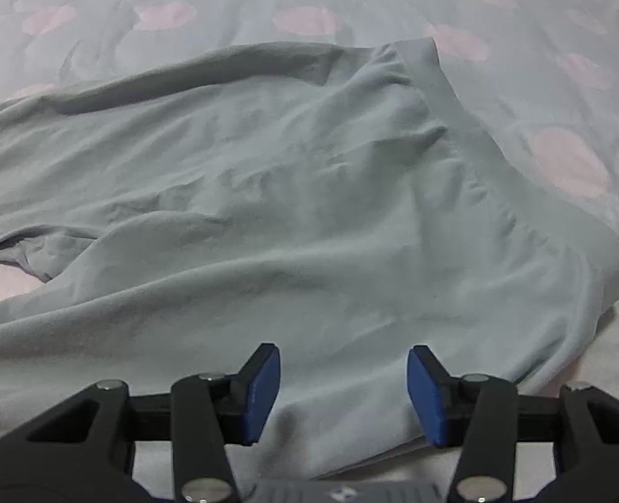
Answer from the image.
**Is point (445, 284) set back farther from the camera than the bed sheet at (573, 85)? (Y/N)**
N

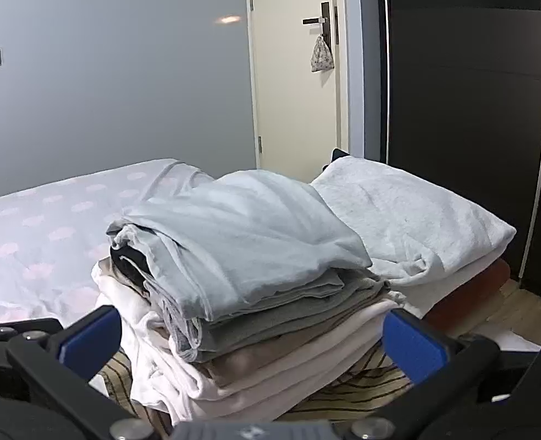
**Is the pillow at (409, 221) set back farther from the camera than point (103, 177)? (Y/N)**
N

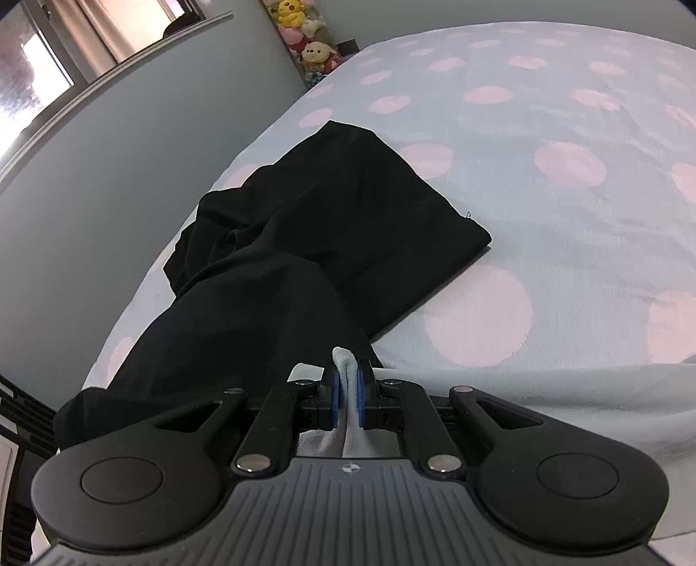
**Is the crumpled black garment at (313, 243) set back farther from the camera than point (164, 274)? (Y/N)**
N

